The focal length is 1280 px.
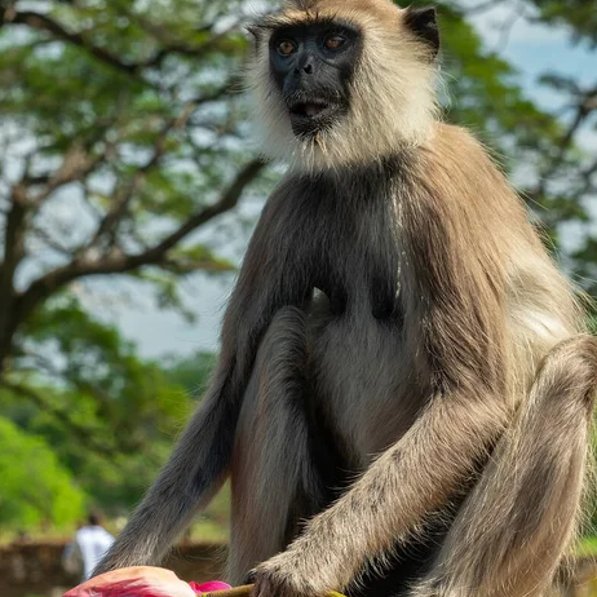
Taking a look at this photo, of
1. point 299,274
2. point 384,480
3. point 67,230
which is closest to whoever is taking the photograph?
point 384,480

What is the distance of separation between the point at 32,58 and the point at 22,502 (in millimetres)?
36757

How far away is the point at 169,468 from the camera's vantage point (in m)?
3.70

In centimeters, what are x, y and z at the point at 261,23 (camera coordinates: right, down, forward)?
(-12, -92, 431)

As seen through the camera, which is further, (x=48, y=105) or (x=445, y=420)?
(x=48, y=105)

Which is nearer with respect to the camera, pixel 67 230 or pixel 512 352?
pixel 512 352

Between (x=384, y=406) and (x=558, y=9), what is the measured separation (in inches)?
466

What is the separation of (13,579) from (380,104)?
1682 centimetres

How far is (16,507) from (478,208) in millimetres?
52311

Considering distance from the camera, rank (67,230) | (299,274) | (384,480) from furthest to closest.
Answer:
(67,230) > (299,274) > (384,480)

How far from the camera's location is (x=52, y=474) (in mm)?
53869

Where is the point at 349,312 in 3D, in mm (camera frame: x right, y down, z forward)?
(147, 39, 3706)

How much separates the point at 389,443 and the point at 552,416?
46 cm

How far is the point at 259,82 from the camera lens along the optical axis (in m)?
4.29

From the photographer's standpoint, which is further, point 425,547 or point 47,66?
point 47,66

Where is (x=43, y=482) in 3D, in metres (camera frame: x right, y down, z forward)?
(-10.23, 7.38, 51.09)

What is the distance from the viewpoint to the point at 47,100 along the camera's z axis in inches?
728

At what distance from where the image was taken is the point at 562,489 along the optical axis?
129 inches

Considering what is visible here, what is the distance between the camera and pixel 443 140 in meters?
3.83

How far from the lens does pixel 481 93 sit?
17.6 metres

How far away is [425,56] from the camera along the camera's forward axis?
417cm

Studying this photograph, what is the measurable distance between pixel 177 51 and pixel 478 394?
13179 millimetres

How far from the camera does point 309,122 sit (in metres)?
3.78
